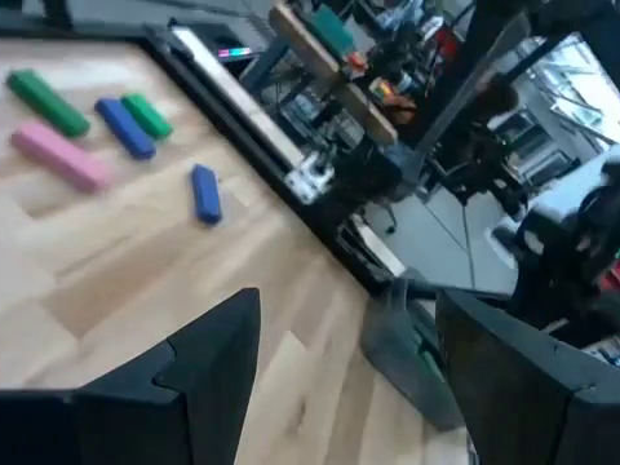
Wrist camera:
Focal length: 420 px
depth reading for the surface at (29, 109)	38.3cm.
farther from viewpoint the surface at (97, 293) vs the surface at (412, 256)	The surface at (412, 256).
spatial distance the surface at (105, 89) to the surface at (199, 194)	16.4cm.
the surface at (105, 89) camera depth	48.1cm.
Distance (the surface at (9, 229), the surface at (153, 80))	33.3cm.
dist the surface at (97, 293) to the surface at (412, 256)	314.7cm.
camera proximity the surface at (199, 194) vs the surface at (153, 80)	The surface at (199, 194).
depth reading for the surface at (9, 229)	30.3cm.
